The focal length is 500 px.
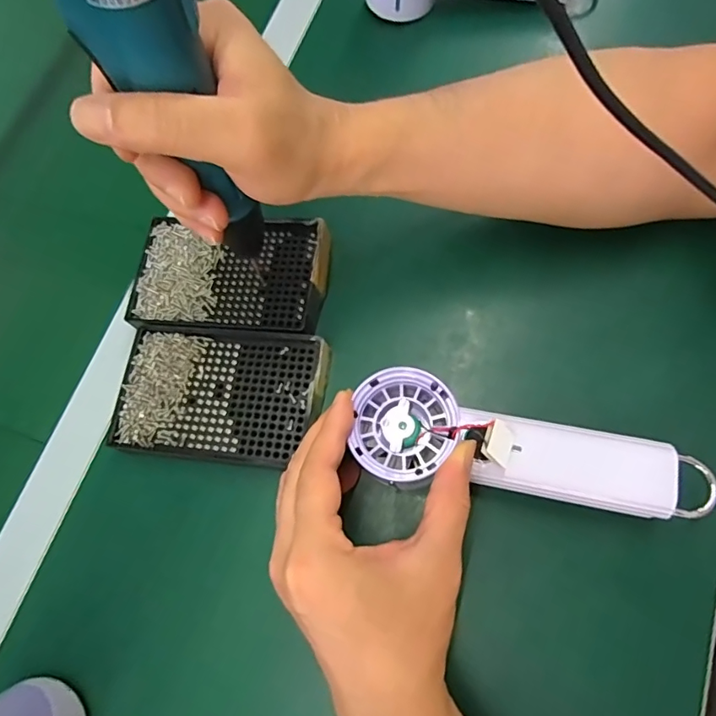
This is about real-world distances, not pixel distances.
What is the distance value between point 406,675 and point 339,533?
0.065m

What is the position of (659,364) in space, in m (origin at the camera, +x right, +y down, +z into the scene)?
(0.196, 0.004, 0.326)

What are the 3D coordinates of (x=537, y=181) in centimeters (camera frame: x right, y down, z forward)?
(10.3, -10.1, 28.6)

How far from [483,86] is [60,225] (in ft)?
1.233

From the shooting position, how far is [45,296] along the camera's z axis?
43.3 centimetres

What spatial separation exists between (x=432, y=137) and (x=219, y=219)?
11.6cm

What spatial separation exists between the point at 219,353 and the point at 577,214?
254mm

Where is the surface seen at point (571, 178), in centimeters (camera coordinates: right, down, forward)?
(12.2, -10.3, 28.6)

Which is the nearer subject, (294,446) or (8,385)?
(294,446)

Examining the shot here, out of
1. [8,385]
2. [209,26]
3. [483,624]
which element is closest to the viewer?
[209,26]

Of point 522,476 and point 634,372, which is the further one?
point 634,372

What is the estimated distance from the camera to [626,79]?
272 millimetres

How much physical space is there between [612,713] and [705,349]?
0.726 ft

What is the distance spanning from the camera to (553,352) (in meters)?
0.341

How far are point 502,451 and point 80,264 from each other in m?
0.390

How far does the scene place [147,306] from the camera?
1.193 feet

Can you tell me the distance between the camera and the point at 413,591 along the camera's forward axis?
0.227 metres

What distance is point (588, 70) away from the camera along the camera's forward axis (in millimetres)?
185

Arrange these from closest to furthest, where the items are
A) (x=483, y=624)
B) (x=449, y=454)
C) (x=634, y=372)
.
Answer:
(x=449, y=454) → (x=483, y=624) → (x=634, y=372)

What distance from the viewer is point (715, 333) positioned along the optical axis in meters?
0.321

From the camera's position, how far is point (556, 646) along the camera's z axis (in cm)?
28.7

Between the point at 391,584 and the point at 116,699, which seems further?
the point at 116,699

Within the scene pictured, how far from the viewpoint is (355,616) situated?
0.216 m
